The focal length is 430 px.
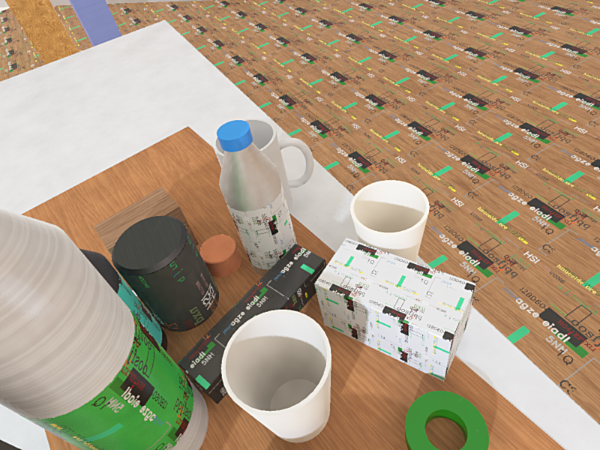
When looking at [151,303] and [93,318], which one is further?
[151,303]

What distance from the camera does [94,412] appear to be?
266 millimetres

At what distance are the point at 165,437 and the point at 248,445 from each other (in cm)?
7.8

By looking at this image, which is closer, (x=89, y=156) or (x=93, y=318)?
(x=93, y=318)

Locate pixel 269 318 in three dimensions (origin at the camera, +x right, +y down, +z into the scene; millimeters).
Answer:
(-24, 75, 345)

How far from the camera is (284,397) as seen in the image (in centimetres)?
39.4

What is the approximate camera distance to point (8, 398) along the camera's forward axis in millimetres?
233

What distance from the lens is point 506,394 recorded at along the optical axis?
1.211 feet

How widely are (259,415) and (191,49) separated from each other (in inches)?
34.37

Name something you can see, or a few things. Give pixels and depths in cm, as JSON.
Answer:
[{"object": "cylinder", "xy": [220, 255], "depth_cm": 49.0}, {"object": "box", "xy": [395, 306], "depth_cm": 35.9}, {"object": "cup", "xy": [391, 216], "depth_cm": 46.1}, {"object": "bottle", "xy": [254, 197], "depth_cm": 40.4}]

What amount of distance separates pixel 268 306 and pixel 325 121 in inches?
57.79

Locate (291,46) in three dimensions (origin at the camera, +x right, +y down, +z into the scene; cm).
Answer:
(-4.6, -95.6, 231.6)

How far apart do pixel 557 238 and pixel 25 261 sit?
1325 mm

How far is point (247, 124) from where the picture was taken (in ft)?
1.259

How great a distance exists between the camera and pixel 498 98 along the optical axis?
1705mm

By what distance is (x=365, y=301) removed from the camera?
0.367 metres

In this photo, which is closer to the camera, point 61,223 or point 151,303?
point 151,303

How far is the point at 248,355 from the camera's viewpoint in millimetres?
352
